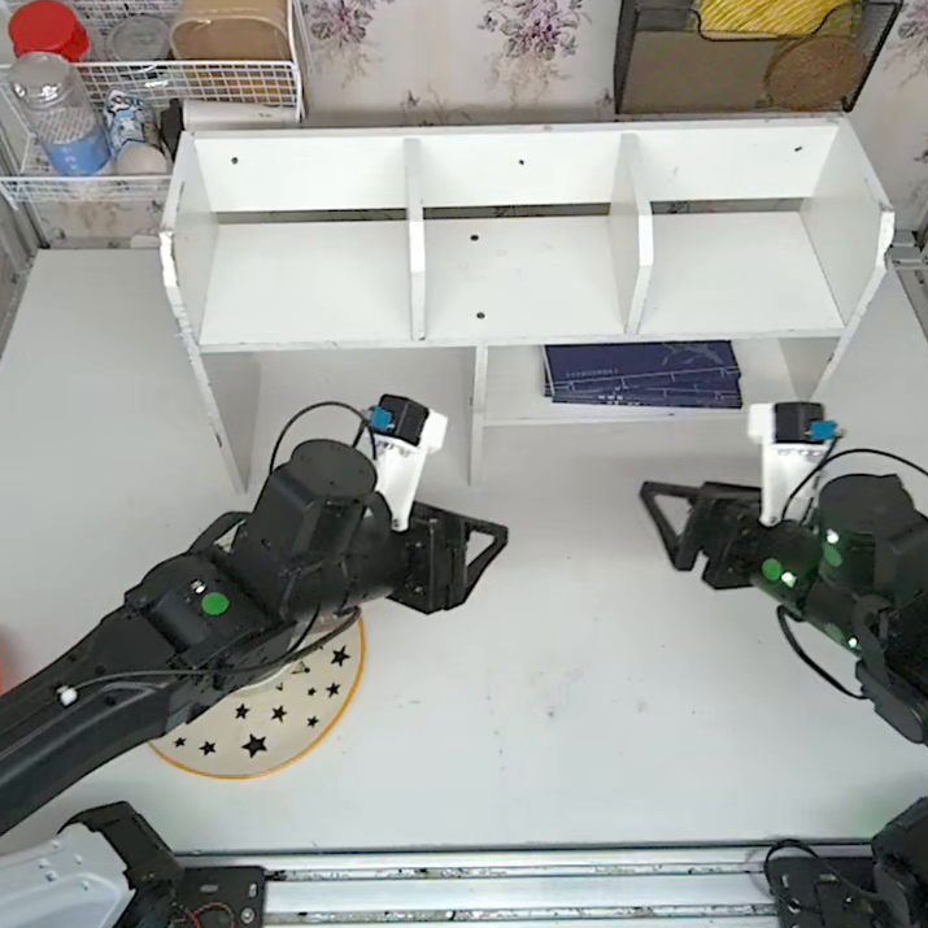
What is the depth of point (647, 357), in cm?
92.5
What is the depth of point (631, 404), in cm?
91.6
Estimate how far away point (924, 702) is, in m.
0.566
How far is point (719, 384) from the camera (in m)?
0.916
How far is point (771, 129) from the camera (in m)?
0.822
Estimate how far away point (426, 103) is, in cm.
113.4
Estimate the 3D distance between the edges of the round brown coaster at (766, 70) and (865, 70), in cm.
10.3
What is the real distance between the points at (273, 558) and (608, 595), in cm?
44.8
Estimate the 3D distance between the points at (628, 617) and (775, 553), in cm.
26.5
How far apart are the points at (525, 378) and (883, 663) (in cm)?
43.4
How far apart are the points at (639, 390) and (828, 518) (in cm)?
31.9
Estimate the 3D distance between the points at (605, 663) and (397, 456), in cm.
34.8
